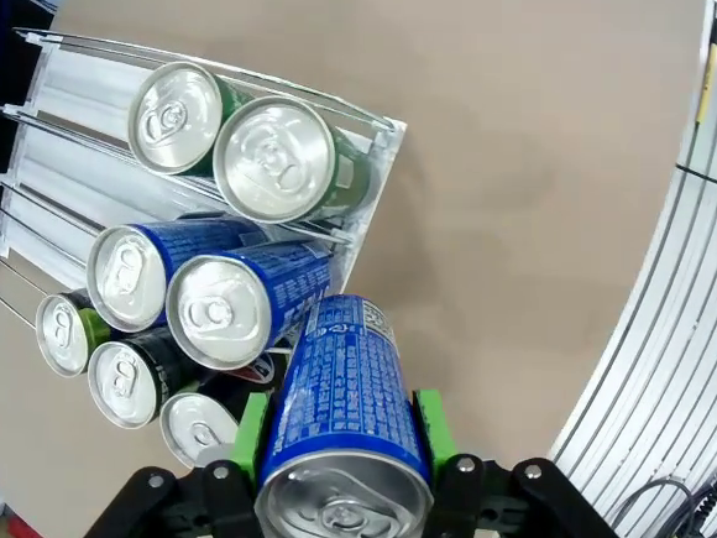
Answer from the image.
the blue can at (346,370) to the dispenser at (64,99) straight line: 39 cm
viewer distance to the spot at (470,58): 29 cm
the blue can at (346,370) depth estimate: 14 cm
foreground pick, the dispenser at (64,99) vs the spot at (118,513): The spot at (118,513)
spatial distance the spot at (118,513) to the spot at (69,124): 39 cm
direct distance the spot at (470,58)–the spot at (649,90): 14 cm
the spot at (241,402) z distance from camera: 22 cm
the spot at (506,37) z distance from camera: 28 cm
